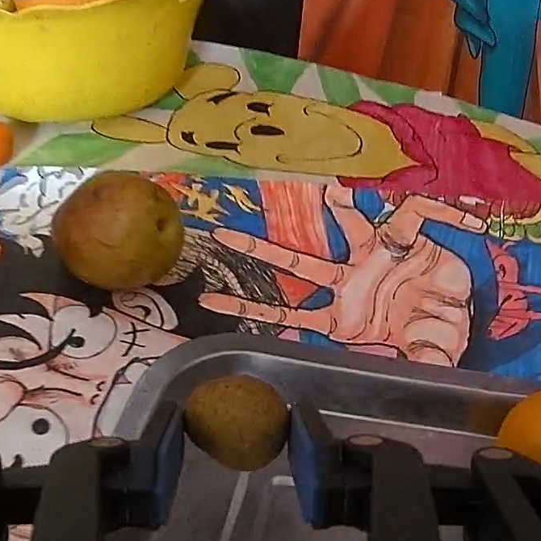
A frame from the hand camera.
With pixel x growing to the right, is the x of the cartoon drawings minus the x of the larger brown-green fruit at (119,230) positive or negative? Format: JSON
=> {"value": "positive"}
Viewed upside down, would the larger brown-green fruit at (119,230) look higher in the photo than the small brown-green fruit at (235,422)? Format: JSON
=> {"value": "no"}
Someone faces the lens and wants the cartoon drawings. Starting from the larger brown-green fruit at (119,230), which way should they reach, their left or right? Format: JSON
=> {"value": "left"}
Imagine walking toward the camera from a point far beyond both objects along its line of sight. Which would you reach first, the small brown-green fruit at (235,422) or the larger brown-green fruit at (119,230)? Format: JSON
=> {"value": "the larger brown-green fruit"}
